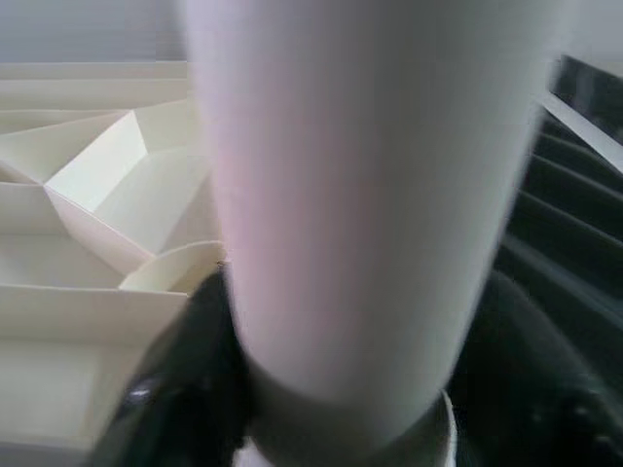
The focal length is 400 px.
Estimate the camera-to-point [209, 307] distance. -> 62 mm
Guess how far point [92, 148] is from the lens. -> 245 mm
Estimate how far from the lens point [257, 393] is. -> 63 mm
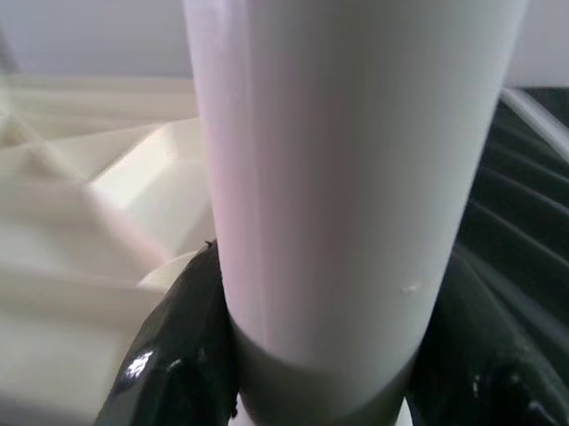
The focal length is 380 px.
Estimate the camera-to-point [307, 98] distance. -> 47 mm
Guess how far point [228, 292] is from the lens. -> 61 mm
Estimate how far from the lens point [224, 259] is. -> 59 mm
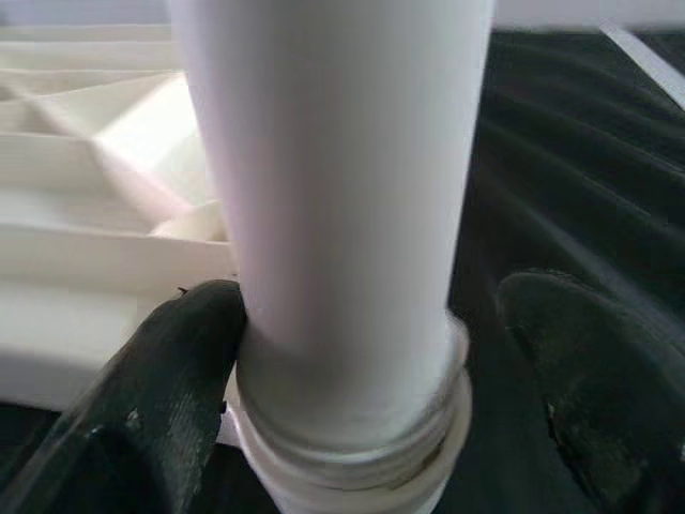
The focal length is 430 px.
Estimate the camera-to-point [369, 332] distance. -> 65 mm
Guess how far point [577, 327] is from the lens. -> 75 mm
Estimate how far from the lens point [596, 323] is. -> 73 mm
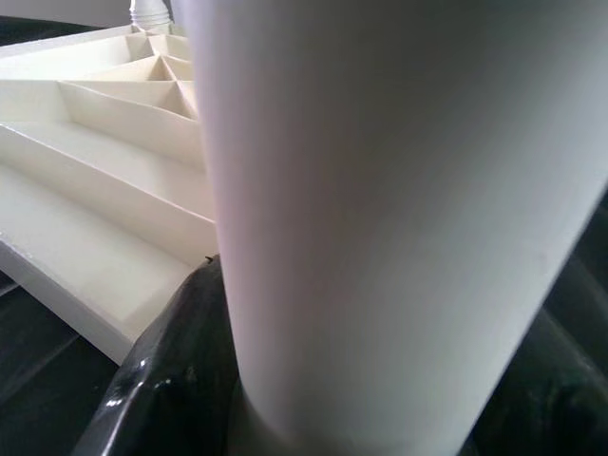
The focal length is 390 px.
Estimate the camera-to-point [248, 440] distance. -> 63 mm
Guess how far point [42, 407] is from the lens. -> 115 mm
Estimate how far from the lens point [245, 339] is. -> 57 mm
